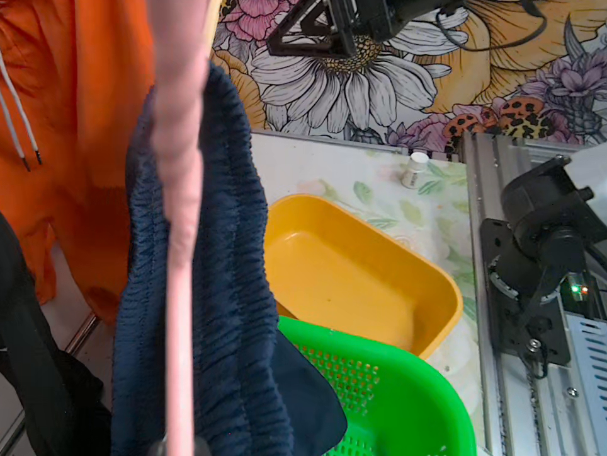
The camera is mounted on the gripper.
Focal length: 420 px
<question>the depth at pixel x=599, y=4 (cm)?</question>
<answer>Estimated at 70.2 cm.</answer>
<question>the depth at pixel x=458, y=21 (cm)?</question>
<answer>Estimated at 73.2 cm.</answer>
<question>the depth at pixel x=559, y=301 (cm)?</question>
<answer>Estimated at 60.9 cm.</answer>
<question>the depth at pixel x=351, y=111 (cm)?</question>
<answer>Estimated at 85.3 cm.</answer>
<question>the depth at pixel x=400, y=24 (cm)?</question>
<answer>Estimated at 38.9 cm.</answer>
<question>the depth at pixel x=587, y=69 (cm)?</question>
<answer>Estimated at 76.1 cm.</answer>
